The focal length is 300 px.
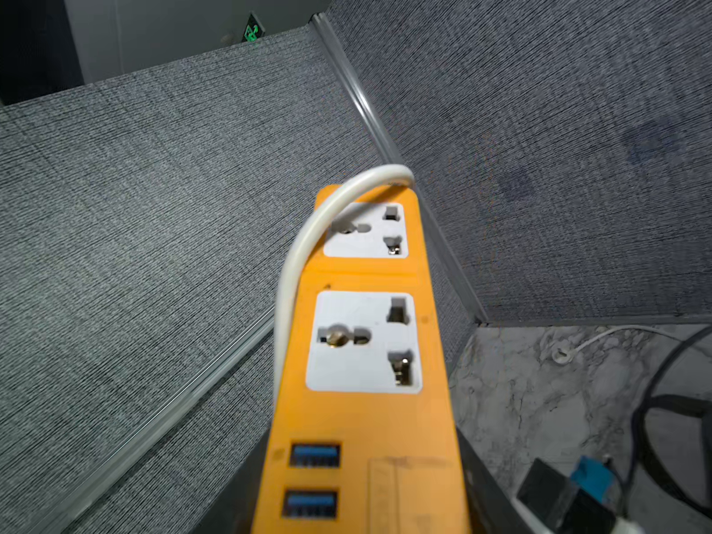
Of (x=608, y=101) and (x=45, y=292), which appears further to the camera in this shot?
(x=608, y=101)

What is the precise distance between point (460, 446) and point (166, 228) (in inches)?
23.45

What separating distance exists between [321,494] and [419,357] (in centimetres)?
3.6

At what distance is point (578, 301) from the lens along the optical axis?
76.0 centimetres

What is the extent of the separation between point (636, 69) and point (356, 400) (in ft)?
2.323

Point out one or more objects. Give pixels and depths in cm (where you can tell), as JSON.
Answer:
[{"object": "cord", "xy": [292, 264]}, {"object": "strip", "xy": [362, 416], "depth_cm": 6.9}]

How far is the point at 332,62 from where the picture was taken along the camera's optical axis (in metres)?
0.795

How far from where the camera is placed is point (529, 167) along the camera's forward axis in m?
0.667

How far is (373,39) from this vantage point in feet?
2.367

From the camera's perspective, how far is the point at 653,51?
0.476 m

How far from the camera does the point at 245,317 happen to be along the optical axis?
0.591 metres

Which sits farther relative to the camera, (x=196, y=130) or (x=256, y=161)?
(x=256, y=161)

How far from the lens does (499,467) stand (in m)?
0.562

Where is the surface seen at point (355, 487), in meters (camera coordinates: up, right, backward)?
(-0.042, 0.000, -0.060)

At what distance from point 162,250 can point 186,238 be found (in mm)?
44

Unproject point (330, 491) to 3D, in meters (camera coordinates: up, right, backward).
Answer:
(-0.044, -0.005, -0.061)

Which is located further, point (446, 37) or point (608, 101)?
point (446, 37)

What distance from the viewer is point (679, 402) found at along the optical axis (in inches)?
19.24
